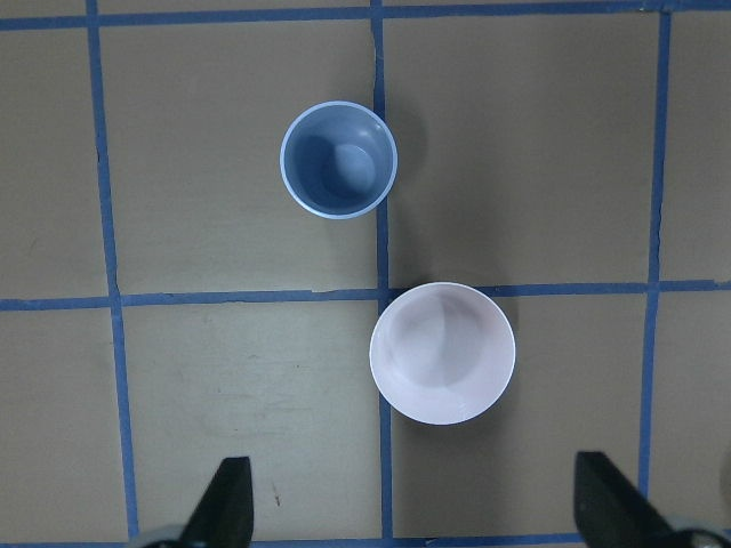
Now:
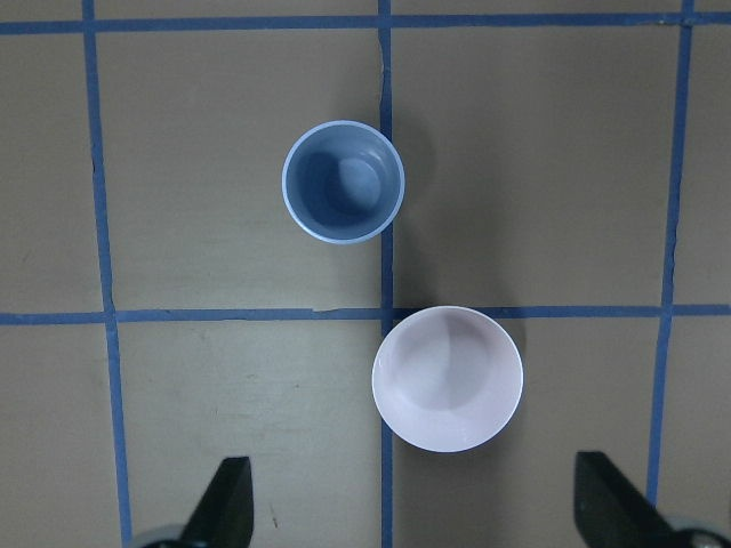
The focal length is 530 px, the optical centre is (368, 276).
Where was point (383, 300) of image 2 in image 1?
[379, 281]
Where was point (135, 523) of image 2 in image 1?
[140, 504]
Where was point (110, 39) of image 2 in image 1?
[113, 33]
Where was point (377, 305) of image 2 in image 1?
[374, 285]
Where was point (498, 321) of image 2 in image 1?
[491, 298]
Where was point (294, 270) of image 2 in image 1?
[292, 252]
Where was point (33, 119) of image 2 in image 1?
[40, 110]
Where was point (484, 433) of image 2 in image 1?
[479, 406]
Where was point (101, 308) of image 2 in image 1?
[106, 293]
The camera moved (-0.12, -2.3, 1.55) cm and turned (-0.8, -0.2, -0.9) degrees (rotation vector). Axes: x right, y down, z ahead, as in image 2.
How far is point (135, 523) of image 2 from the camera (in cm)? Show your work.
Same point in image 1: (140, 504)
Lens distortion: small
Without the rotation = (140, 504) rotated by (0.8, 0.2, 0.9) degrees = (140, 491)
Disparity in y = 491 − 523 = -32 px
Pixels from centre = 491 − 276 = 215 px
Depth = (focal length × move down − pixels from centre × move ahead) ÷ disparity = (530 × (-2.3) − 215 × 1.55) ÷ (-32) = (-1219 − 333.25) ÷ (-32) = -1552.25 ÷ (-32) = 48.5 cm
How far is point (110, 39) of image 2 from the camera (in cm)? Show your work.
Same point in image 1: (113, 33)
Lens distortion: small
Without the rotation = (113, 33) rotated by (0.8, 0.2, 0.9) degrees = (118, 20)
Disparity in y = 20 − 39 = -19 px
Pixels from centre = 20 − 276 = -256 px
Depth = (focal length × move down − pixels from centre × move ahead) ÷ disparity = (530 × (-2.3) − (-256) × 1.55) ÷ (-19) = (-1219 − (-396.8)) ÷ (-19) = -822.2 ÷ (-19) = 43.3 cm
